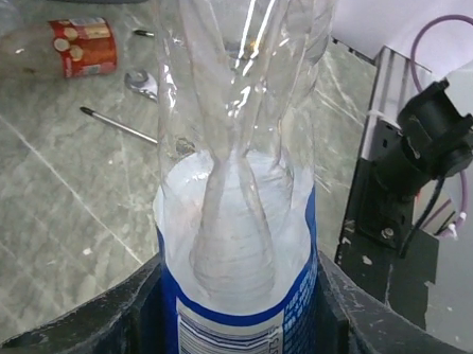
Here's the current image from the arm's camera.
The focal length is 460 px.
Q1. What's the spacing between the jaw tips and the bottle at [239, 211]?
[A] 0.05 m
[B] 0.10 m
[C] 0.02 m
[D] 0.22 m
A1. A

